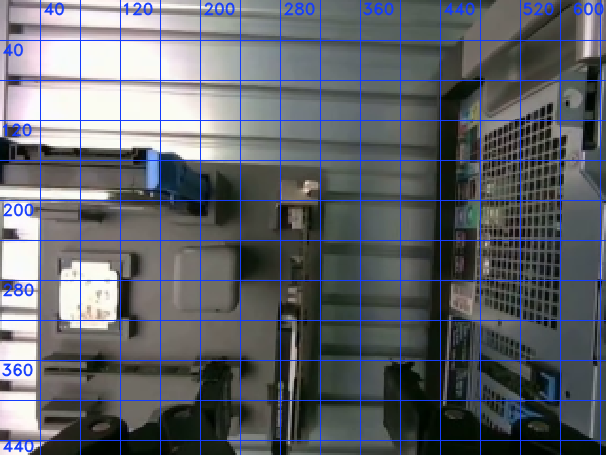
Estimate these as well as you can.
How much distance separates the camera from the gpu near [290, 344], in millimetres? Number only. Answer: 265
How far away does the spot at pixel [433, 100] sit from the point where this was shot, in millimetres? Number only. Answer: 355
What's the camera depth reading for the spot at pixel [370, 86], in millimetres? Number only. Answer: 352
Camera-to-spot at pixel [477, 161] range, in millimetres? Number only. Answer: 308
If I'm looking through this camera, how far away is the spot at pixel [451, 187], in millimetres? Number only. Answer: 338
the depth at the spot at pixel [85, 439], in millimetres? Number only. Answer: 86
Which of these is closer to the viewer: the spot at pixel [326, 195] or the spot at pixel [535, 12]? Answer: spot at pixel [535, 12]
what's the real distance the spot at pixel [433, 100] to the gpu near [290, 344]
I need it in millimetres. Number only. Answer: 221
